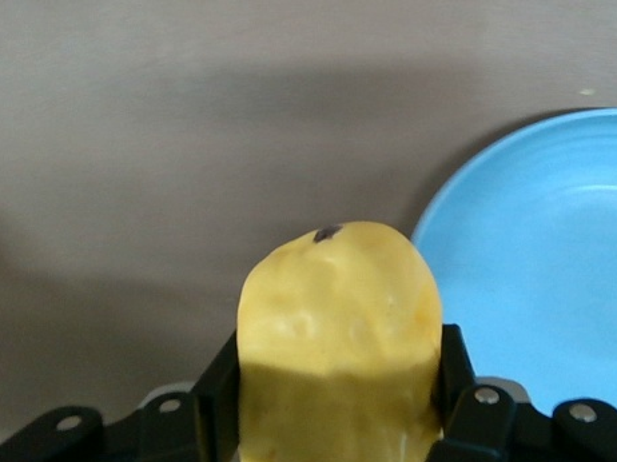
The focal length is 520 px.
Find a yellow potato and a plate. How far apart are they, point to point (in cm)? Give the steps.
Yellow potato: at (339, 313), depth: about 12.9 cm
Plate: at (612, 253), depth: about 25.5 cm
Difference across the image: about 12.5 cm
Depth difference = 25.5 - 12.9 = 12.6 cm
Total distance = sqrt(difference across the image^2 + depth difference^2) = sqrt(12.5^2 + 12.6^2) = 17.7 cm
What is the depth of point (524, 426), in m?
0.11
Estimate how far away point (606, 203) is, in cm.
25.2
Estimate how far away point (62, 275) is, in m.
0.33
